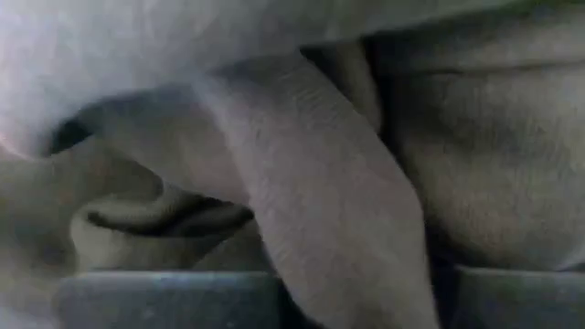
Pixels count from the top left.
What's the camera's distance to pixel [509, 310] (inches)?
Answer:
1.3 in
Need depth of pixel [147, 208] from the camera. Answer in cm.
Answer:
9.4 cm
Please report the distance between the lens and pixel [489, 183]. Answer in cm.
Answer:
6.1 cm
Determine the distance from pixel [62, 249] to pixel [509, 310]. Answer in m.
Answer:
0.127 m
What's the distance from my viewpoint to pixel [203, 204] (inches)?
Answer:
3.8 in
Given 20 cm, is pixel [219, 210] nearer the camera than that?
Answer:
yes
